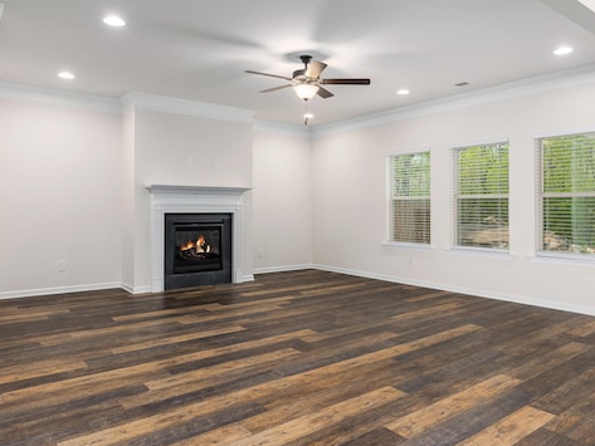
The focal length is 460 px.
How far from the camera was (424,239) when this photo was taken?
6.90 metres

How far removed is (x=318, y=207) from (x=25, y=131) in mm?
4794

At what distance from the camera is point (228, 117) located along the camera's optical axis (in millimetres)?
7241

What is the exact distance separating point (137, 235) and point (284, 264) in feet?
9.66

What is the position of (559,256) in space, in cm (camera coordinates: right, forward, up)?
(305, 522, -39)

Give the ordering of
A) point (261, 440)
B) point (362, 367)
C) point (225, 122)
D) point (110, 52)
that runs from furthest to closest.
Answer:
point (225, 122) → point (110, 52) → point (362, 367) → point (261, 440)

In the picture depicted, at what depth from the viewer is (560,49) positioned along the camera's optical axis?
4.33m

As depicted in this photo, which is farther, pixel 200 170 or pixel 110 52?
pixel 200 170

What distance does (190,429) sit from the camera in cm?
253

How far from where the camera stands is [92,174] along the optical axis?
6615 millimetres

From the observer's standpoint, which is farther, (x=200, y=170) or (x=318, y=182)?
(x=318, y=182)

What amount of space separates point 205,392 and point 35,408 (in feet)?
3.18

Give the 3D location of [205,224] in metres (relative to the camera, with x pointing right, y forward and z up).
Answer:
(-1.39, 7.06, -0.01)

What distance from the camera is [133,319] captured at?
496 centimetres

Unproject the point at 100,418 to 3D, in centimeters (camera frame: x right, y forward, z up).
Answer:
(-110, 267, -110)

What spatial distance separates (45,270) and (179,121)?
8.90ft

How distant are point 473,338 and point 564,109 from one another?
9.67ft

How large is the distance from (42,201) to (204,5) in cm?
401

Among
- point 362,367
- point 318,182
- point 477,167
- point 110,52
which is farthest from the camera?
point 318,182

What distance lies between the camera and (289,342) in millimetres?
4085

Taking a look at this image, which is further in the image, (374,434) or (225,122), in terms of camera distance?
(225,122)

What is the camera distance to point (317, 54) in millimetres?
4644

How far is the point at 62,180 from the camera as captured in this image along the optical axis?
637 centimetres
